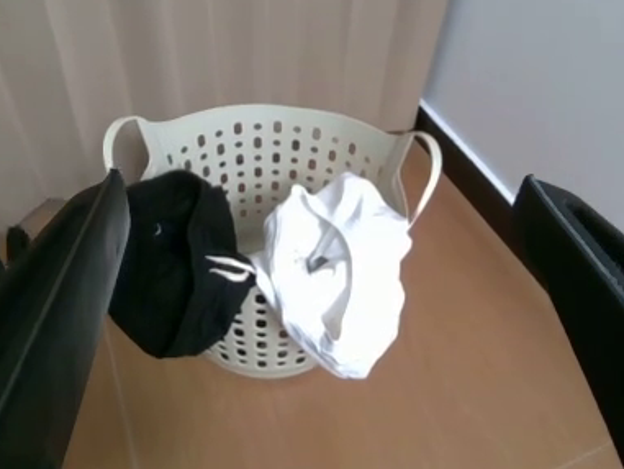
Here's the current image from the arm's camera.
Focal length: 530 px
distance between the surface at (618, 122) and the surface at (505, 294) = 379 mm
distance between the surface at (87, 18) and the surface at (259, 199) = 430 mm
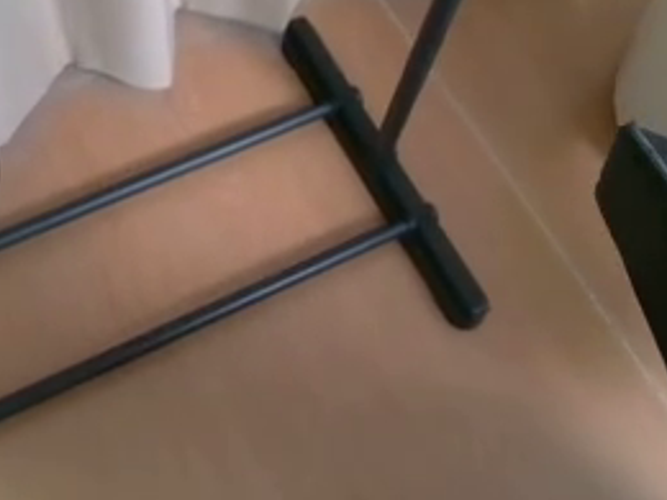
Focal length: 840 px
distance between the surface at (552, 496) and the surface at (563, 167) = 363 mm
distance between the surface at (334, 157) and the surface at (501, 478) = 374 mm
